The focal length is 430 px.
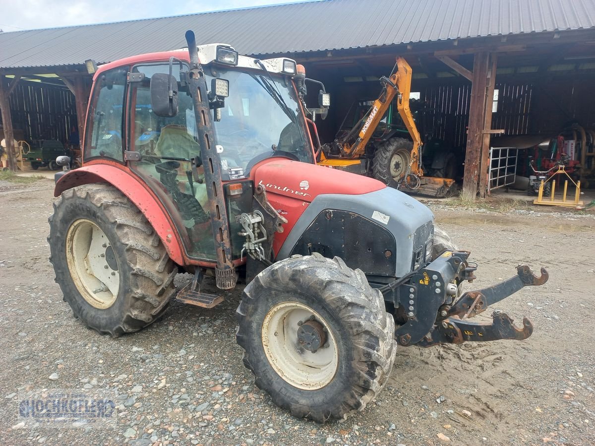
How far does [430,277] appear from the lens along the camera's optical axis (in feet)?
8.33

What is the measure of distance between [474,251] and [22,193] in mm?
10960

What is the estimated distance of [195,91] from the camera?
9.08ft

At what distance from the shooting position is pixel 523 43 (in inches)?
338

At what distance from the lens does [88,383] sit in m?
2.85

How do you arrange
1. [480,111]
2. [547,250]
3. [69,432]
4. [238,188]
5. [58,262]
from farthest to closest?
[480,111], [547,250], [58,262], [238,188], [69,432]

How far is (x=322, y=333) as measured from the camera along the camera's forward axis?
250cm

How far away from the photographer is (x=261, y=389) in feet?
8.91

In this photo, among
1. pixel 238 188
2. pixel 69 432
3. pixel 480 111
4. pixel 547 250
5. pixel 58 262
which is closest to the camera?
pixel 69 432

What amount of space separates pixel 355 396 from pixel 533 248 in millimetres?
4810

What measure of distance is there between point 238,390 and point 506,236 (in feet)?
17.8

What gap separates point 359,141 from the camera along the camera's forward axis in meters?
10.0

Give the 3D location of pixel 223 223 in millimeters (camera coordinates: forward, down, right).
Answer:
(2881, 5, -498)

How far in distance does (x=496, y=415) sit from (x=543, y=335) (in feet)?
4.24

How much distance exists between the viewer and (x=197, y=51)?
2.83 metres

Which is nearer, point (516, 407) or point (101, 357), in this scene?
point (516, 407)

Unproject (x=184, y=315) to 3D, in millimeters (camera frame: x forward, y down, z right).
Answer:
(3801, 820, -1000)

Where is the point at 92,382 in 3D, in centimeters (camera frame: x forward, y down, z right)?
(286, 106, -137)

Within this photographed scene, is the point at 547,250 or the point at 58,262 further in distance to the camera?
the point at 547,250

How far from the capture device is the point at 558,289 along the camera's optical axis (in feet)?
14.6

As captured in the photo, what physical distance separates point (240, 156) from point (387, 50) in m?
7.97

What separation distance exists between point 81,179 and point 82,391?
6.04 feet

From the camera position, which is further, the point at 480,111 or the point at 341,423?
the point at 480,111
